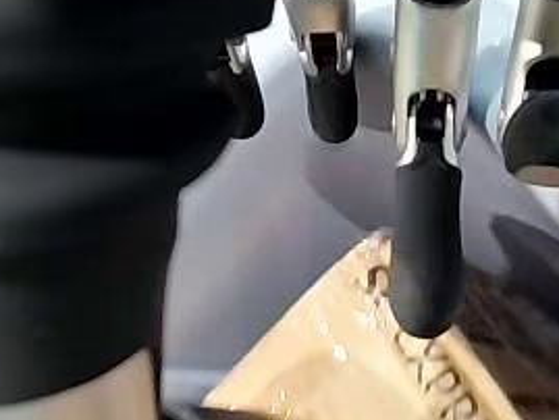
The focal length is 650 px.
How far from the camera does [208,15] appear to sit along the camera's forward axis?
57mm

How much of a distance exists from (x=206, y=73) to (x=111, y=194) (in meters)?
0.014

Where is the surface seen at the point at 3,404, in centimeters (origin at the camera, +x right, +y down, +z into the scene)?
(-2.4, 1.7, 6.2)

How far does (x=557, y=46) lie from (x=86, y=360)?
0.304 ft

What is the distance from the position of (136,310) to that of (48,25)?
0.086 ft

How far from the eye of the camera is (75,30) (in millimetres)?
48

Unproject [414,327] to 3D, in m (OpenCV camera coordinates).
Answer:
(0.027, 0.024, 0.129)

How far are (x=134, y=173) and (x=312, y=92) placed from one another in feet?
0.360

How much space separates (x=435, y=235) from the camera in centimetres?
12.8

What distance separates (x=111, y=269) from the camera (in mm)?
58

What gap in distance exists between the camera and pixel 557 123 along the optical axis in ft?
0.347

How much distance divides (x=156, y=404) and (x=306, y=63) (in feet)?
0.311

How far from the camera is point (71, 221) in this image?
53 mm

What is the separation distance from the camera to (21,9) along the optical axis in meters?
0.046

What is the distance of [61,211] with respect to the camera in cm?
5.2

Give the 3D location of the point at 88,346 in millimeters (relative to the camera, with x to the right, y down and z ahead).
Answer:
(-16, 12, 61)

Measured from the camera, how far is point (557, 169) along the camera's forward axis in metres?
0.105
